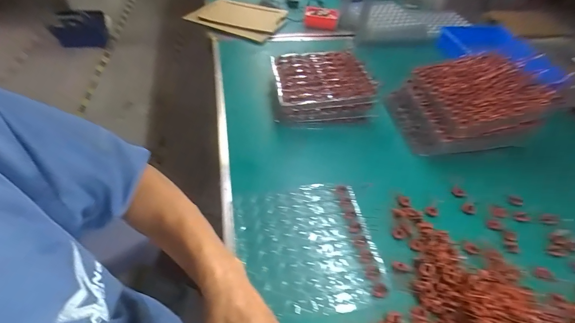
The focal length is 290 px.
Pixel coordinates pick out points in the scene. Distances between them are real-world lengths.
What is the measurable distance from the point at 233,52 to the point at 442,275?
1.005 metres

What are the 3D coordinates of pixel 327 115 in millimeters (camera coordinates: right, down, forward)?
(116, -131, 843)

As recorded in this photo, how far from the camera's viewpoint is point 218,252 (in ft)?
0.973

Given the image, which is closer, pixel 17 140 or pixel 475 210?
pixel 17 140

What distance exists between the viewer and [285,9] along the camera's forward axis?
1330 millimetres

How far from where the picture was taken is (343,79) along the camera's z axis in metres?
0.887

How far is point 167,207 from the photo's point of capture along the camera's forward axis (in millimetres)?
329

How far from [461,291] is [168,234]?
53.0 cm

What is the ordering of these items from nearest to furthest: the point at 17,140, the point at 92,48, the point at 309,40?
the point at 17,140 → the point at 309,40 → the point at 92,48

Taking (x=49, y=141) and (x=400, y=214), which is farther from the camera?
(x=400, y=214)

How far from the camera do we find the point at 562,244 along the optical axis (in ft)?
2.187

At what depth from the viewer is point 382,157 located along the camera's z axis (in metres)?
0.809

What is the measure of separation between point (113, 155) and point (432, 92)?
821mm

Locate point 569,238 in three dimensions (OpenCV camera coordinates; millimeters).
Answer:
(653, 178, 676)

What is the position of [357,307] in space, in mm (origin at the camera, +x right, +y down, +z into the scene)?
(129, 267, 533)

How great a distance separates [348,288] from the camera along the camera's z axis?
55.7 centimetres

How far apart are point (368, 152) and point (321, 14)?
82.4cm

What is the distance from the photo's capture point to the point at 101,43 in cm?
218.4

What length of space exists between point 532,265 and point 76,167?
0.826m

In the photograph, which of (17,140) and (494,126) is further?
(494,126)

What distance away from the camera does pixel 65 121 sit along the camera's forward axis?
275 millimetres

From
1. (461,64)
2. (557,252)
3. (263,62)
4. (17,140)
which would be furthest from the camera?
(263,62)

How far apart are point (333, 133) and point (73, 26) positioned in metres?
2.306
